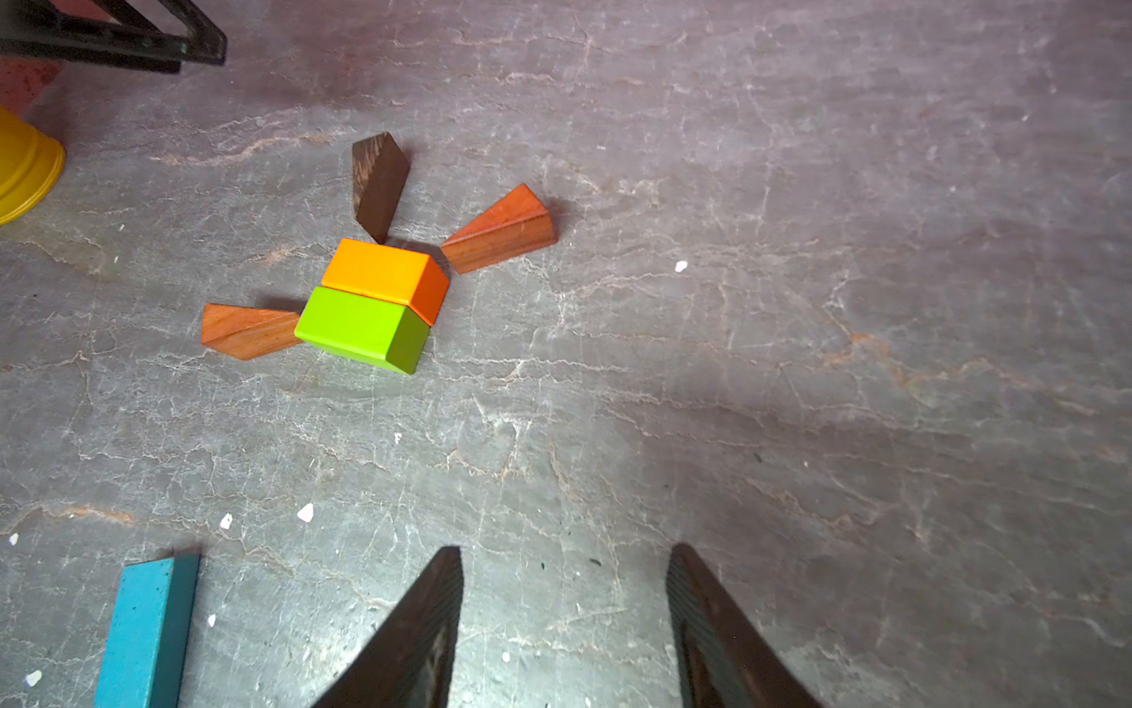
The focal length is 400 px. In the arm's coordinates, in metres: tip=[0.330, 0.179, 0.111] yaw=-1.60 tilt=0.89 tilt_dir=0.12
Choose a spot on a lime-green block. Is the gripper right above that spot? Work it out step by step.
Lime-green block: pixel (361, 328)
Spot straight below the gripper: (600, 553)
Offset right in the image ≈ -0.121 m
Offset up in the image ≈ 0.101 m
Image right, in the arm's axes = (cos(yaw), sin(yaw)) = (cos(-1.60), sin(-1.60)) = (-0.029, -1.000)
Image up, in the arm's axes = (-sin(yaw), cos(yaw)) = (1.000, -0.029)
Move = offset right · image right + offset up · image up = -0.121 · (-0.029, -1.000) + 0.101 · (1.000, -0.029) = (0.105, 0.118) m
New position = tip + move = (0.330, 0.179) + (0.105, 0.118) = (0.435, 0.297) m
Distance to move = √(0.105² + 0.118²) = 0.158 m
Lined up (within 0.02 m)? 0.158 ≥ 0.02, so no
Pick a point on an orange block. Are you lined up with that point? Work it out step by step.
Orange block: pixel (382, 273)
Spot straight below the gripper: (600, 553)
Offset right in the image ≈ -0.115 m
Offset up in the image ≈ 0.131 m
Image right, in the arm's axes = (cos(yaw), sin(yaw)) = (cos(-1.60), sin(-1.60)) = (-0.029, -1.000)
Image up, in the arm's axes = (-sin(yaw), cos(yaw)) = (1.000, -0.029)
Move = offset right · image right + offset up · image up = -0.115 · (-0.029, -1.000) + 0.131 · (1.000, -0.029) = (0.134, 0.111) m
New position = tip + move = (0.330, 0.179) + (0.134, 0.111) = (0.464, 0.290) m
Distance to move = √(0.134² + 0.111²) = 0.174 m
Lined up (within 0.02 m)? 0.174 ≥ 0.02, so no
